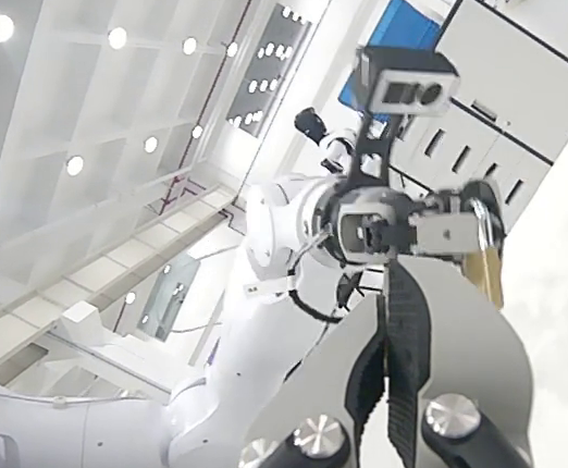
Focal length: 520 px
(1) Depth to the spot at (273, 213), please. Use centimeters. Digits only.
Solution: 40.6
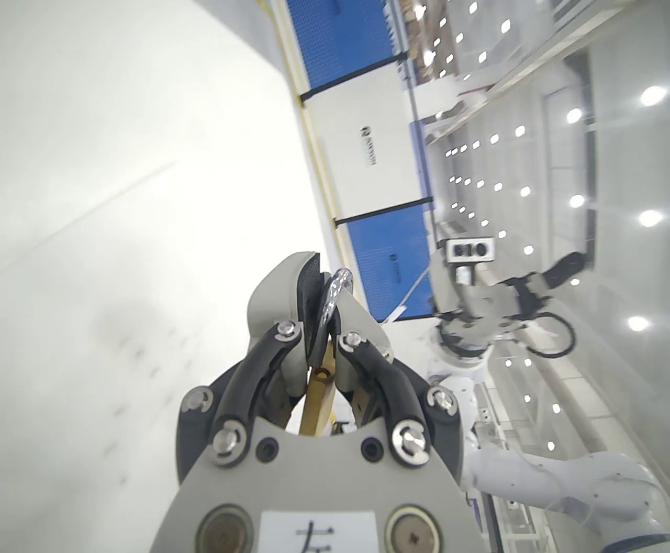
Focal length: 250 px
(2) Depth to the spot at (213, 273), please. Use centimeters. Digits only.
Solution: 24.3
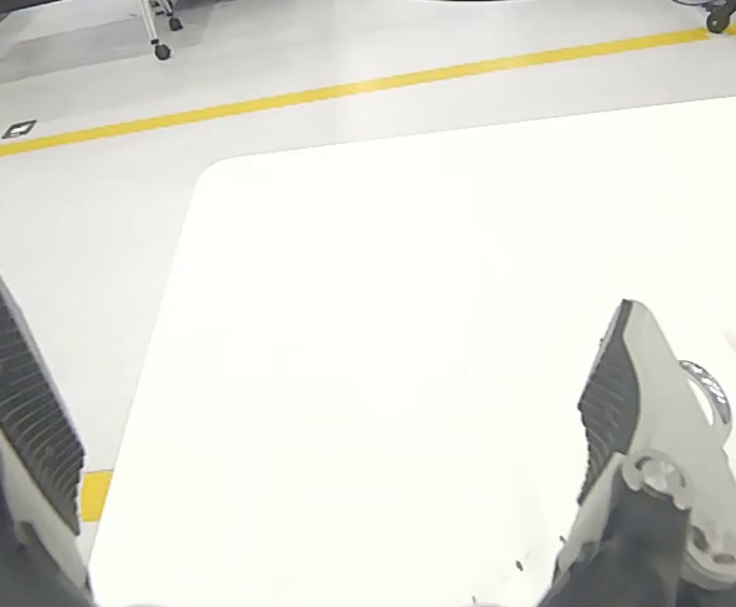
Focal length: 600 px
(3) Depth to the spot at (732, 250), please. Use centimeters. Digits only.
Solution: 37.7
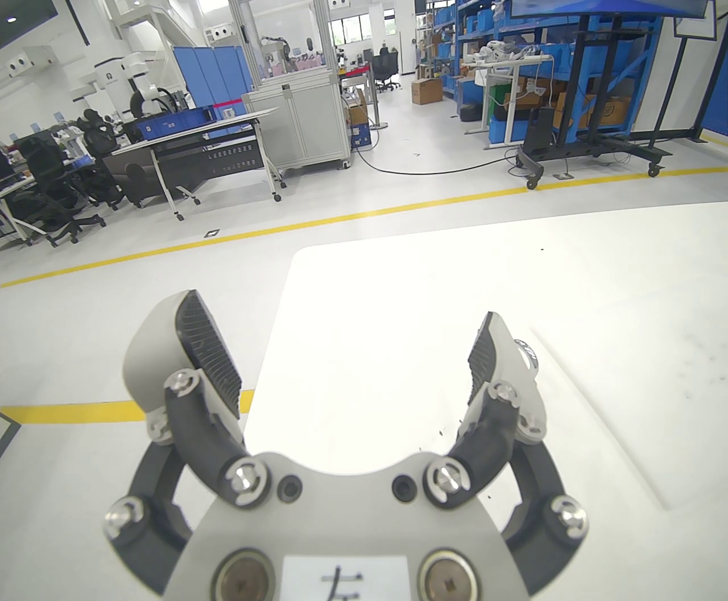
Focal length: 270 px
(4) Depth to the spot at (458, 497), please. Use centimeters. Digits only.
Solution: 5.9
